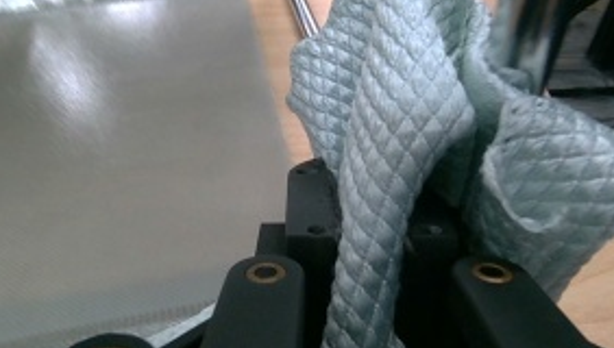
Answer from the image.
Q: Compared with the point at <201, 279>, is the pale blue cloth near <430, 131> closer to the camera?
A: Yes.
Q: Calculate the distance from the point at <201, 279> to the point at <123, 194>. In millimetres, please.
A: ~53 mm
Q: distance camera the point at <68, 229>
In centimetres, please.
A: Depth: 17.4 cm.
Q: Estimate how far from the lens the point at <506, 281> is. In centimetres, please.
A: Close to 6.9 cm.
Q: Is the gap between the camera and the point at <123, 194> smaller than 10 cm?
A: No.
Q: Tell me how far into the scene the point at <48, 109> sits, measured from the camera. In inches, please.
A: Somewhere near 8.7 in.
